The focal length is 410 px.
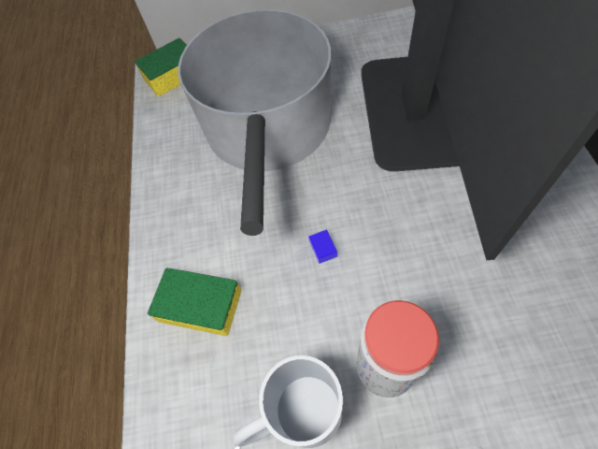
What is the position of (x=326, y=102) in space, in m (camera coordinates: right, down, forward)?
(0.037, -0.164, 0.553)

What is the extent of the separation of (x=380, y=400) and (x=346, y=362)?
5.1 centimetres

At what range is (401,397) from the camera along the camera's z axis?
427 millimetres

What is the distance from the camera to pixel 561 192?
527 millimetres

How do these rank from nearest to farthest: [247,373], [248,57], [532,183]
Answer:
[532,183] → [247,373] → [248,57]

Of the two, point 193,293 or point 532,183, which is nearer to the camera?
point 532,183

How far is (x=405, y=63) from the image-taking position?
654 mm

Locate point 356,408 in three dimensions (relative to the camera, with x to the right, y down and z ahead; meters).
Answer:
(0.059, 0.190, 0.425)

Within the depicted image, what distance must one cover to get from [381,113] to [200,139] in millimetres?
275

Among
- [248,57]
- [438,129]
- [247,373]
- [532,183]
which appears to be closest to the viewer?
[532,183]

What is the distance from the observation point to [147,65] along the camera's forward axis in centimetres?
66.1

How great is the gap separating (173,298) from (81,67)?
1951mm

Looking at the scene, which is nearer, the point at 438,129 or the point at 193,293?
the point at 193,293

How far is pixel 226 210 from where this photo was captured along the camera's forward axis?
1.832 feet

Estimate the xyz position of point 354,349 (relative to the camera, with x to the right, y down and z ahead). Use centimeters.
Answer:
(6.1, 13.8, 45.4)

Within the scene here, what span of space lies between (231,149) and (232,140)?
2.1 centimetres

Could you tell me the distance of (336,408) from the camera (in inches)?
16.66

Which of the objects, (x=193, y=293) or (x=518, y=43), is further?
(x=193, y=293)

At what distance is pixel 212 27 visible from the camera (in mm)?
577

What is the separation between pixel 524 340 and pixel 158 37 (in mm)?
915

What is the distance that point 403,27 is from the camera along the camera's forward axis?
71.1 cm

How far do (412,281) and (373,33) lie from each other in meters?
0.46

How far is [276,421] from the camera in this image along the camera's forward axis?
395 millimetres
